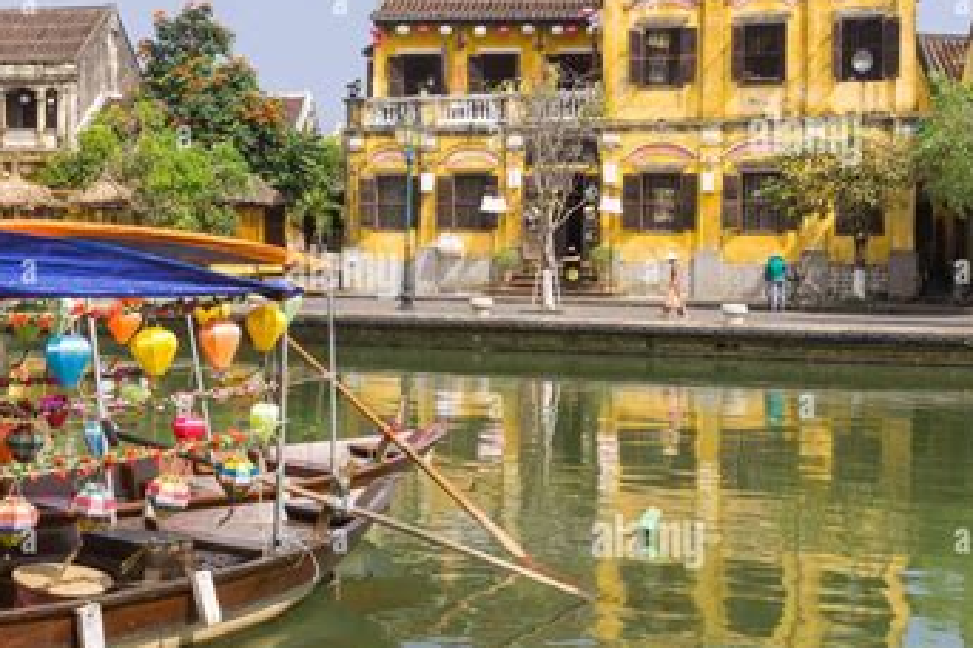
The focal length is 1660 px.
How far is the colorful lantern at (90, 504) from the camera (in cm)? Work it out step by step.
Opposite edges: (91, 479), (91, 528)
Actual size ≈ 28.8 cm
Size in pixels = 528 − 479 = 49 px
Depth = focal length × actual size ÷ size in pixels = 1660 × 28.8 ÷ 49 = 975.7 cm
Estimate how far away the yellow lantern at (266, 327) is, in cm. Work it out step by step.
Opposite edges: (265, 302), (265, 353)
Actual size ≈ 31.8 cm
Size in pixels = 353 − 302 = 51 px
Depth = focal length × actual size ÷ size in pixels = 1660 × 31.8 ÷ 51 = 1035.1 cm
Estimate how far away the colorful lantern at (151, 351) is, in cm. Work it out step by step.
Opposite edges: (154, 325), (154, 378)
Actual size ≈ 31.8 cm
Size in pixels = 378 − 325 = 53 px
Depth = focal length × actual size ÷ size in pixels = 1660 × 31.8 ÷ 53 = 996.0 cm
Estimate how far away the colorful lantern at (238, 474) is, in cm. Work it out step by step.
Opposite edges: (235, 453), (235, 501)
Actual size ≈ 30.2 cm
Size in pixels = 501 − 453 = 48 px
Depth = focal length × actual size ÷ size in pixels = 1660 × 30.2 ÷ 48 = 1044.4 cm
